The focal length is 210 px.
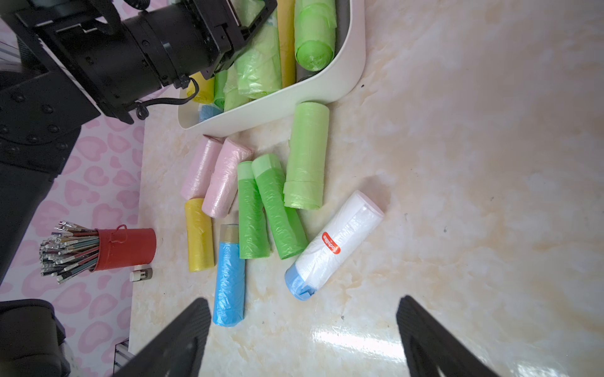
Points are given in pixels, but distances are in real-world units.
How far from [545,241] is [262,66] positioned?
0.328 meters

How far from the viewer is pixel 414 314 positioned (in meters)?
0.081

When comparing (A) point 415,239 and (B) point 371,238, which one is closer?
(A) point 415,239

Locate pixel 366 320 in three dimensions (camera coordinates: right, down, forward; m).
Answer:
(0.081, 0.148, 0.256)

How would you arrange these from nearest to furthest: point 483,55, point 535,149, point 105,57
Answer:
1. point 105,57
2. point 535,149
3. point 483,55

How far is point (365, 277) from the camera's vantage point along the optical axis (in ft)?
0.861

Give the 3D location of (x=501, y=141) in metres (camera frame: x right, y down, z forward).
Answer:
(0.197, -0.044, 0.206)

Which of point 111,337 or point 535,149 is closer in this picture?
point 535,149

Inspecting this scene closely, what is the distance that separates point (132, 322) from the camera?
60.1cm

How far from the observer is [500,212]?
0.200 m

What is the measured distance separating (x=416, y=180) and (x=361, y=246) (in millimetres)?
99

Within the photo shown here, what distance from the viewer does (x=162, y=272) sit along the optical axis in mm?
536

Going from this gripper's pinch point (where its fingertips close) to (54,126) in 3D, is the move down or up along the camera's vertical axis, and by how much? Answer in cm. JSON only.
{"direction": "up", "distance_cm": 9.3}

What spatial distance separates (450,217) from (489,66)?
151 mm

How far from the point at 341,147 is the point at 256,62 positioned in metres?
0.150

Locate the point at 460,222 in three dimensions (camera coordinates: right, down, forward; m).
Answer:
(0.165, 0.032, 0.216)

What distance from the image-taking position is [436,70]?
24.5cm

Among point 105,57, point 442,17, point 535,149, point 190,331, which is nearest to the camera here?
point 190,331

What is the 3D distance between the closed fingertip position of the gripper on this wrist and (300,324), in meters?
0.246

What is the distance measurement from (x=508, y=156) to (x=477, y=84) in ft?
0.255

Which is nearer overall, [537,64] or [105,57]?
[105,57]

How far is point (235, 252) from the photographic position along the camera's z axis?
35.0 centimetres

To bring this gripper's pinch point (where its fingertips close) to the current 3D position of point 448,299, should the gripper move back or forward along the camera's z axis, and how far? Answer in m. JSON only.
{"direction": "forward", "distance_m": 0.119}

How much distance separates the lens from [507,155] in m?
0.202

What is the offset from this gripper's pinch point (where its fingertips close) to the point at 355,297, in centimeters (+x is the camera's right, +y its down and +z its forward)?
(7.0, 7.7, 17.1)

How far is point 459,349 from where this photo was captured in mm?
64

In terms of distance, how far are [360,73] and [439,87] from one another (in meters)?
0.095
